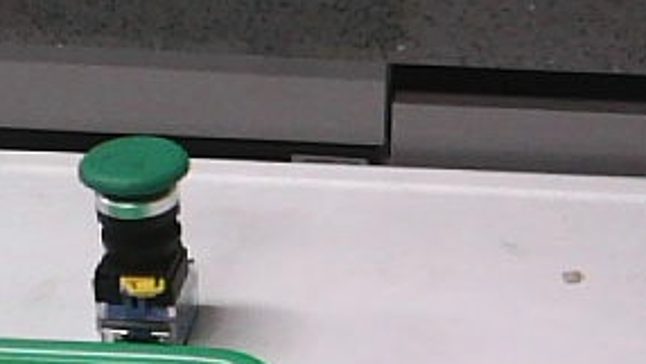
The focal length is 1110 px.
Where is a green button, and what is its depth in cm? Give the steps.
Position in the image: (136, 166)
Edge pixels: (80, 167), (188, 167)
Span in pixels = 188 − 80 = 108 px
Physical span ≈ 3.7 cm
Distance = focal length × physical span ÷ span in pixels = 1110 × 3.7 ÷ 108 = 38.0 cm
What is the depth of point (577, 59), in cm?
51.2
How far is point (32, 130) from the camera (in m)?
0.57
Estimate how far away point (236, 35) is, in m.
0.52
